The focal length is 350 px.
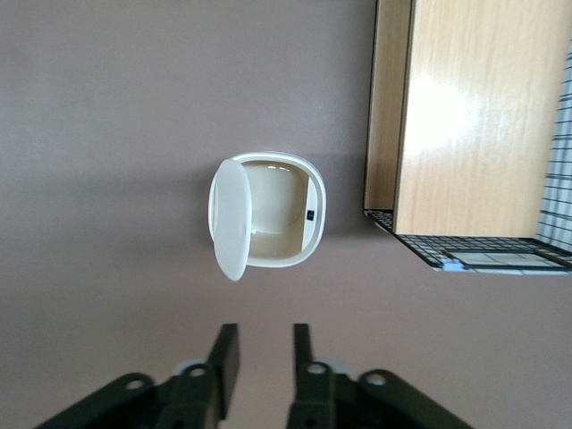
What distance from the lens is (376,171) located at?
1.654ft

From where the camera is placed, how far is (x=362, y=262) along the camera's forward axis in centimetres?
54.8

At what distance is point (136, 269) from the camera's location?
542 mm

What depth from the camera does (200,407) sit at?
90mm

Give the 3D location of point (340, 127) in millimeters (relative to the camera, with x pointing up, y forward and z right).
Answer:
(129, 506, 75)

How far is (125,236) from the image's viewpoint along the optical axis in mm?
531

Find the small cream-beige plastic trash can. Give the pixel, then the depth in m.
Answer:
(268, 213), 0.508 m

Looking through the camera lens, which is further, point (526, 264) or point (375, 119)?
point (375, 119)

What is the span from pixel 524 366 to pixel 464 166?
1.481ft

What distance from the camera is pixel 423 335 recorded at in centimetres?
57.5

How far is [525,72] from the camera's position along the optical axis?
34.0 cm

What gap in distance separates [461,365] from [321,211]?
419mm

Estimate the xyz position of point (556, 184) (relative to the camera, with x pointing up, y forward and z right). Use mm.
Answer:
(31, 349, 273)

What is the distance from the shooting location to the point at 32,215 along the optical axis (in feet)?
1.713

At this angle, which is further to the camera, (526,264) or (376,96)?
(376,96)

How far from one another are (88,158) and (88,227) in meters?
0.106

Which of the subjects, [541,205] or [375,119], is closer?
[541,205]

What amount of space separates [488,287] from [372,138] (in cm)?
31.5
